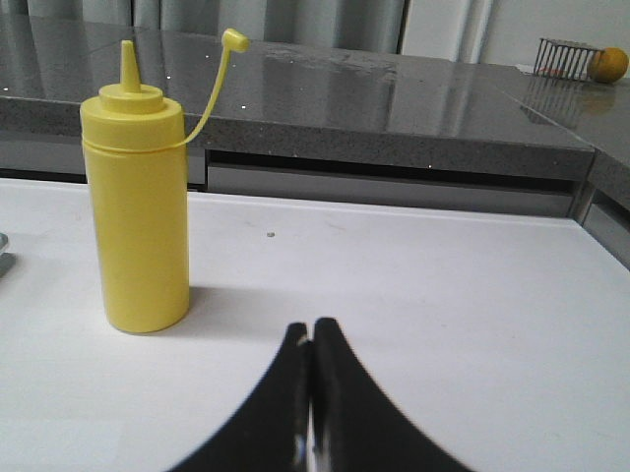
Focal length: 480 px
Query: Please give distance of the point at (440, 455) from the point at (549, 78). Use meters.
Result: ~1.103 meters
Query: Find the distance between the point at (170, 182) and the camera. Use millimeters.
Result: That's 316 millimeters.
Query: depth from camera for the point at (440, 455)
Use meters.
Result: Close to 0.067 meters.
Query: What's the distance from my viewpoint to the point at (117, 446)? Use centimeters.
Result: It's roughly 28.2 centimeters from the lens.
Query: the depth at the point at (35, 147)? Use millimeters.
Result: Its depth is about 555 millimeters.
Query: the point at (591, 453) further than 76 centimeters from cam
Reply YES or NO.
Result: NO
